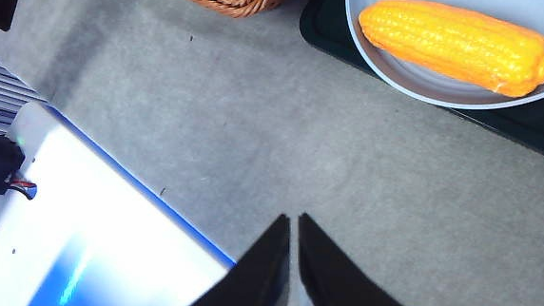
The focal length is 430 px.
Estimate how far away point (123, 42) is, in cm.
48.7
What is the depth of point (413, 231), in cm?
30.6
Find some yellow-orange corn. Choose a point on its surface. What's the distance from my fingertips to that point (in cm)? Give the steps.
Where the fingertips would meet: pixel (295, 226), depth ~ 12.3 cm
Yellow-orange corn: pixel (467, 46), depth ~ 27.4 cm
Forward = object depth - fingertip depth = 27.4 - 12.3 = 15.1 cm
Right of the fingertips ~ 11.1 cm
Down from the fingertips ~ -7.9 cm
Straight-line distance = sqrt(forward**2 + right**2 + down**2) = sqrt(15.1**2 + 11.1**2 + (-7.9)**2) = 20.3 cm
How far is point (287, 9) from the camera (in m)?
0.398
